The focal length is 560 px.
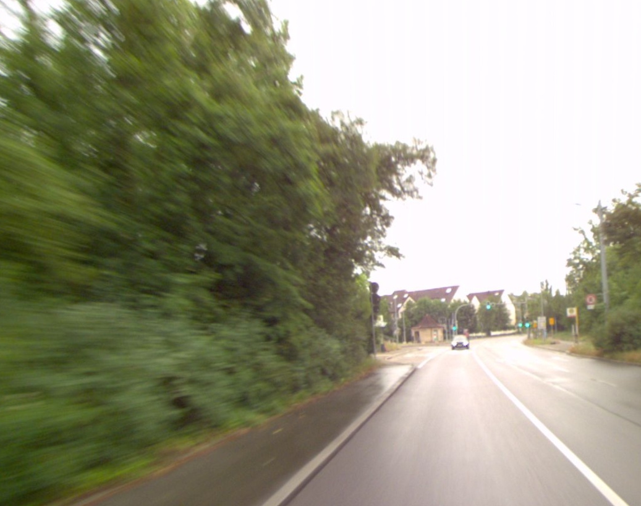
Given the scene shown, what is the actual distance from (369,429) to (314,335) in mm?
7450

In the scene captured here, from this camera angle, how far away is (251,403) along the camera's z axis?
12.9 metres

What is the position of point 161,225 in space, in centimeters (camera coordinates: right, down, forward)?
(-289, -43, 1211)

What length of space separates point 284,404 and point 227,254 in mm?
3455

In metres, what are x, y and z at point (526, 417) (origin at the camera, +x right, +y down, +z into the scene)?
(3.95, 3.12, 9.97)

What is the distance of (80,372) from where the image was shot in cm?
716

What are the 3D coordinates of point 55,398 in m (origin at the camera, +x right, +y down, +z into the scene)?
(-2.72, 1.60, 6.67)

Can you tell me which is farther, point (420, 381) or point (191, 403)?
point (420, 381)

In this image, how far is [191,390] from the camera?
9.19 meters

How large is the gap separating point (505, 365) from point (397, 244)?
7.83 m

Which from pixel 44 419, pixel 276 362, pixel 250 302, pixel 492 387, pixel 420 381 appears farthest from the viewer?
pixel 420 381

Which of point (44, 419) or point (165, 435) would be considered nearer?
point (44, 419)

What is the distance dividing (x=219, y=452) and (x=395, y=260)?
19404 millimetres

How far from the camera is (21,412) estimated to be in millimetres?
6488

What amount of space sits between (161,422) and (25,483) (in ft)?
8.05

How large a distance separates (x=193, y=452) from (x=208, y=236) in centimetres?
727

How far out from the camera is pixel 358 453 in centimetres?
791

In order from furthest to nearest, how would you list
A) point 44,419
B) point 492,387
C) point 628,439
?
1. point 492,387
2. point 628,439
3. point 44,419

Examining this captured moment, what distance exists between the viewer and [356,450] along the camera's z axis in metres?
8.22

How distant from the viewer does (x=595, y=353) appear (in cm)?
2710

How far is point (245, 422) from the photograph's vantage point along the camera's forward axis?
32.8 feet

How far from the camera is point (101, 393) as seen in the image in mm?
6682
